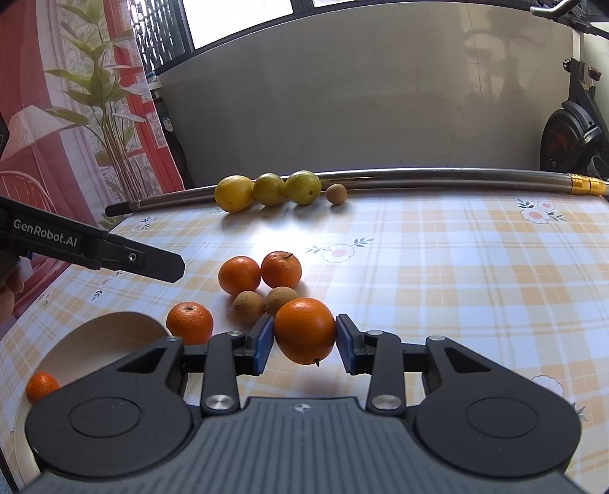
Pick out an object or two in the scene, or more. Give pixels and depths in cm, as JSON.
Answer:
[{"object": "metal pole", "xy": [437, 178], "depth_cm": 33.9}, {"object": "bench", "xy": [456, 274], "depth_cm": 21.0}, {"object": "pale bowl", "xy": [99, 334], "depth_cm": 21.2}]

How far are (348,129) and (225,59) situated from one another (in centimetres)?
75.2

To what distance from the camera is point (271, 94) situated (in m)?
1.273

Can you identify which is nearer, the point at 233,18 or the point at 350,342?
the point at 350,342

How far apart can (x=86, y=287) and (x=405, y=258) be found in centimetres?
42.7

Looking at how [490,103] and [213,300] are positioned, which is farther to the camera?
[490,103]

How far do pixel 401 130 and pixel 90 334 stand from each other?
1348mm

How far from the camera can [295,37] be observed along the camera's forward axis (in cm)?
105.9

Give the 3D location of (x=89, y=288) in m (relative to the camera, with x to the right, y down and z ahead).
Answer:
(-0.311, 0.055, 0.328)

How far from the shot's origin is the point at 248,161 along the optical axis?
154.2 cm

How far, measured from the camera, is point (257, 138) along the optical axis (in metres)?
1.443

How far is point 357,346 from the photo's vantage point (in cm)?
10.0

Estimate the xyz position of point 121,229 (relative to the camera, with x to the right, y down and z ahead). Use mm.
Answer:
(-370, -44, 498)

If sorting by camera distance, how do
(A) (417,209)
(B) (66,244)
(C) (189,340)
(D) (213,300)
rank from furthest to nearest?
(A) (417,209) > (D) (213,300) > (C) (189,340) > (B) (66,244)

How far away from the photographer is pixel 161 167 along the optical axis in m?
0.932

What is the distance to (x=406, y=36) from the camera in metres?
0.911

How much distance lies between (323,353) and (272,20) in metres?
1.613

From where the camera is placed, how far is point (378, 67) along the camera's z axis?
104.5 cm
